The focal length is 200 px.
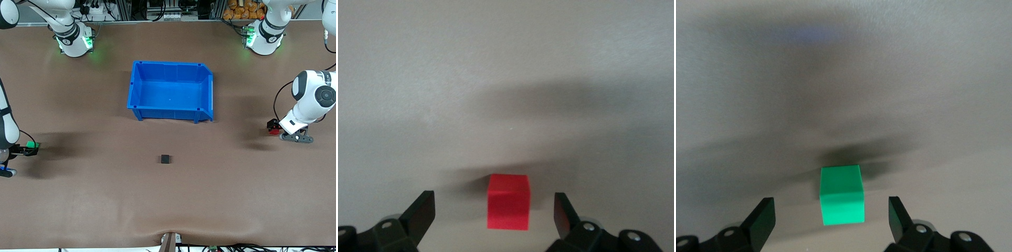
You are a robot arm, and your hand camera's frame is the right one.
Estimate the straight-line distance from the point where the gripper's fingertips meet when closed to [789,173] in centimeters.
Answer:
5.0

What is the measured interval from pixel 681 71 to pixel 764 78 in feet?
0.188

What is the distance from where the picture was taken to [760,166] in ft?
0.598

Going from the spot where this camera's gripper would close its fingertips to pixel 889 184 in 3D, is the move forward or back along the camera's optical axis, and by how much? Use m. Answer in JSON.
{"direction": "forward", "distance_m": 0.037}

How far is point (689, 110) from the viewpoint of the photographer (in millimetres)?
155

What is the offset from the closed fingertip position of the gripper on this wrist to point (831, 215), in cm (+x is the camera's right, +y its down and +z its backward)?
(-0.1, 1.2, -0.1)

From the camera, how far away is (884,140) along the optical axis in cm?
17.7

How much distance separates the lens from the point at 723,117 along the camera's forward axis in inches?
6.28

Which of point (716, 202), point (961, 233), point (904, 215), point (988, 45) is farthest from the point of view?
point (716, 202)

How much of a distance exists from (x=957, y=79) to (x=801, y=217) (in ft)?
0.648

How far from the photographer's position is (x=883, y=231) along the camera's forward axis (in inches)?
9.18

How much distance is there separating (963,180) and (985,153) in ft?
0.114

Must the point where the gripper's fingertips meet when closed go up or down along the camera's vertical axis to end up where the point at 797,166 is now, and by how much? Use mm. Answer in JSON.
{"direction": "up", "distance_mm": 23}

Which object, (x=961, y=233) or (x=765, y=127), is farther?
(x=765, y=127)

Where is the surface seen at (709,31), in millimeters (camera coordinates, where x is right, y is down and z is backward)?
(-89, -62, -132)

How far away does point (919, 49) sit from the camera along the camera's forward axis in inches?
5.65

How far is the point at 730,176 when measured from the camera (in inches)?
7.34

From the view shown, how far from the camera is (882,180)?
0.648 ft

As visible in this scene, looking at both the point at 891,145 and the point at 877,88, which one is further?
the point at 891,145

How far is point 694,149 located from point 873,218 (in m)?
0.186

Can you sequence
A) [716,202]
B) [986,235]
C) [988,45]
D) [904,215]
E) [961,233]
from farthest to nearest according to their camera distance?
[986,235] → [716,202] → [988,45] → [904,215] → [961,233]

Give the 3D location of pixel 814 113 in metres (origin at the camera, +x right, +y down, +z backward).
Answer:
(-0.025, -0.010, -0.162)

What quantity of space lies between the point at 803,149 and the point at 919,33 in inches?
4.99

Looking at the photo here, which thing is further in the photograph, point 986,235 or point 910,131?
point 986,235

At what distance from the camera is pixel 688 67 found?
0.141m

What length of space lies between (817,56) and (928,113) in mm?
99

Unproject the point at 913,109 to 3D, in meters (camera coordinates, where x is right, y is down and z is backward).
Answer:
(0.055, -0.014, -0.165)
